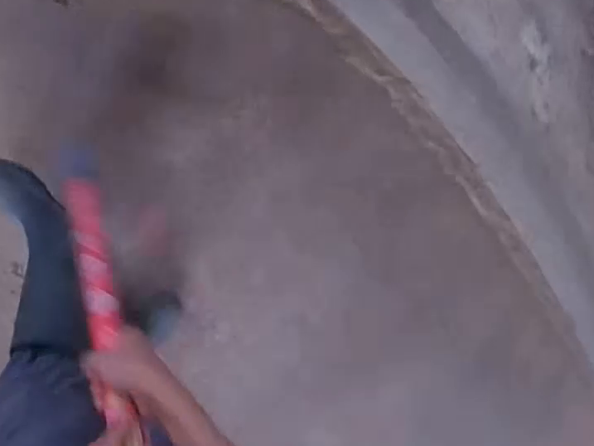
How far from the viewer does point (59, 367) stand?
607mm

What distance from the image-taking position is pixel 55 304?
0.69m

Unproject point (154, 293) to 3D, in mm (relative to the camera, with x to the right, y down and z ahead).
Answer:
(-311, 156, 1077)

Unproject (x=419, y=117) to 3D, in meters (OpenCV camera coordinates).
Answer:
(0.301, -0.245, 1.178)

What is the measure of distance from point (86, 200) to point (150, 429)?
1.084 ft

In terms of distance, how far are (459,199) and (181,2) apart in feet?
2.65

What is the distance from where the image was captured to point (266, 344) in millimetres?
1181

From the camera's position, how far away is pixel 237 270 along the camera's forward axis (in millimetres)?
1123

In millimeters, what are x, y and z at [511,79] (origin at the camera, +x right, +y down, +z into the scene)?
(635, -396, 1322)

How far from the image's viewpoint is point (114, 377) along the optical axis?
1.491 feet

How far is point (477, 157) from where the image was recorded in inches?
49.92

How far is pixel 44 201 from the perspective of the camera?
2.639 ft

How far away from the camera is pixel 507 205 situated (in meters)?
1.33

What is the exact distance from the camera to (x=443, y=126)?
1.20 m

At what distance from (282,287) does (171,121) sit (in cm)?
44.7
